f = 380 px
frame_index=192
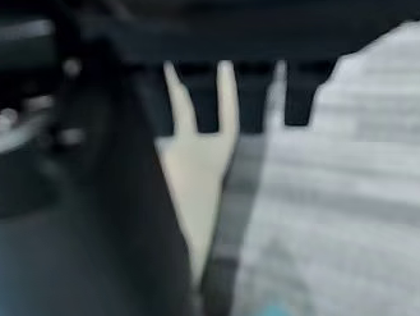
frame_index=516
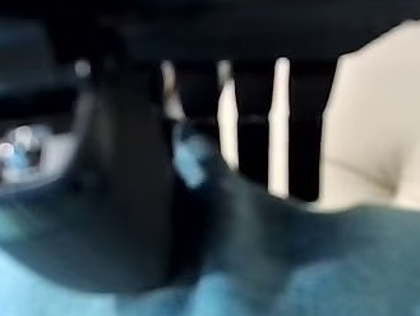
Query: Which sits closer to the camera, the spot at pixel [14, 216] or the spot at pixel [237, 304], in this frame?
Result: the spot at pixel [14, 216]
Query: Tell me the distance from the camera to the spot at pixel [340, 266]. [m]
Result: 0.09 metres
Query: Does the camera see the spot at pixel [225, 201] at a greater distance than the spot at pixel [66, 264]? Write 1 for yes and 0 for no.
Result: 1
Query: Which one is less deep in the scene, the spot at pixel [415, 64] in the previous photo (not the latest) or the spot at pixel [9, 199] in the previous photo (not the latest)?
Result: the spot at pixel [9, 199] in the previous photo (not the latest)
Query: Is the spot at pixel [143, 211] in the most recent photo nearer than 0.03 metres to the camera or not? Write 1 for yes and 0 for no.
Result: 0
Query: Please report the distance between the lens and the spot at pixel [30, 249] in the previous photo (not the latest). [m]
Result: 0.06 metres
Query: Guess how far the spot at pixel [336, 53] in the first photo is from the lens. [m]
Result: 0.06 metres
